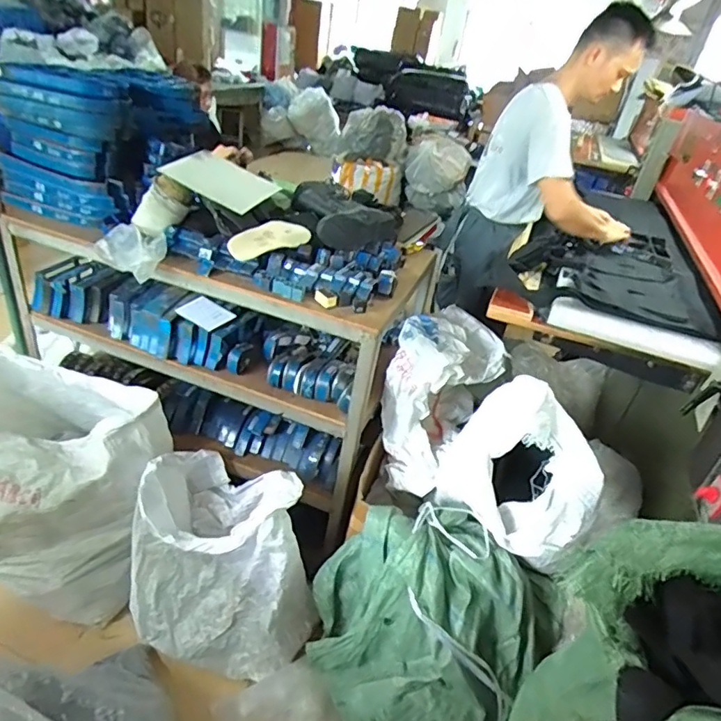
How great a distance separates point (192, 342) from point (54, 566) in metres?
0.68

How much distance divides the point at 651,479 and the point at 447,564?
0.95 m

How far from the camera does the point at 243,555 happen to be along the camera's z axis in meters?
1.38

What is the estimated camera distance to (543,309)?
4.515 feet

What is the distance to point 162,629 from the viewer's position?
4.547ft

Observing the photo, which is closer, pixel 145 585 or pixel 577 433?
pixel 577 433

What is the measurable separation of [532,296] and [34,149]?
123.5cm

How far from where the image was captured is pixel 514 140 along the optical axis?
155.8 centimetres

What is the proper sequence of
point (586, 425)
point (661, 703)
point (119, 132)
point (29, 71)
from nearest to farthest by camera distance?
point (661, 703), point (29, 71), point (119, 132), point (586, 425)

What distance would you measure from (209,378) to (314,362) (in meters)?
0.28

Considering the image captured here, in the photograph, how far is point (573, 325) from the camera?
4.410 feet

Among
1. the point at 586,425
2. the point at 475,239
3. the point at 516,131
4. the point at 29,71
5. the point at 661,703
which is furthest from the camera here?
the point at 586,425

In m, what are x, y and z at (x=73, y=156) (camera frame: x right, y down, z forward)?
(-0.645, -0.457, 1.166)

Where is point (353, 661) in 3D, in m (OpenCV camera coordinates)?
(-0.017, 0.700, 1.207)

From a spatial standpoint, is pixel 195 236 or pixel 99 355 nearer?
pixel 195 236

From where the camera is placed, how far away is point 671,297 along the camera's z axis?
141.1cm

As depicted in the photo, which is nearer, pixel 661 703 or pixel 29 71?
pixel 661 703

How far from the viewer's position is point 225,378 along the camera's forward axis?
1.38m

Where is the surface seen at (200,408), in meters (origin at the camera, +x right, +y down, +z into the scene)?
(-0.482, 0.144, 1.566)

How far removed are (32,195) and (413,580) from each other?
1237 millimetres

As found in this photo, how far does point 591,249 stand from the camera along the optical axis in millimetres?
1686

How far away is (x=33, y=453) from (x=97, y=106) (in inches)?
33.26

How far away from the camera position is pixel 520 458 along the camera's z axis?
1181mm
